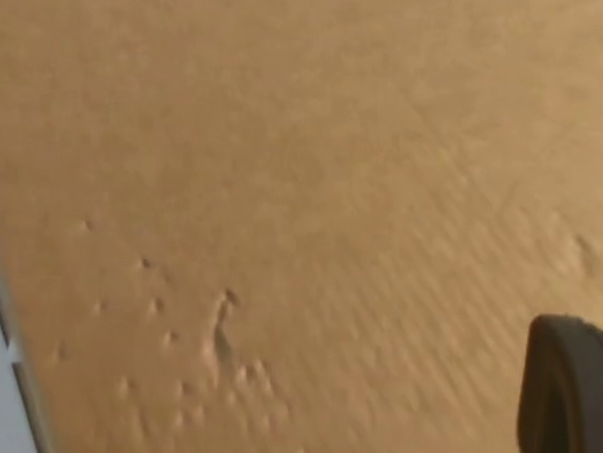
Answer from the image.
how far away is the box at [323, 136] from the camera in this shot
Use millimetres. 227 millimetres
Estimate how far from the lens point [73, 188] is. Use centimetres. 20.6 centimetres
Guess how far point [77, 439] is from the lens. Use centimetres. 17.1 centimetres
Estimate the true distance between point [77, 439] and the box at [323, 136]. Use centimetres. 10.2 centimetres
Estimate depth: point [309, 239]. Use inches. 8.1 inches
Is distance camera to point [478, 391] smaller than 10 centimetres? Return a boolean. False
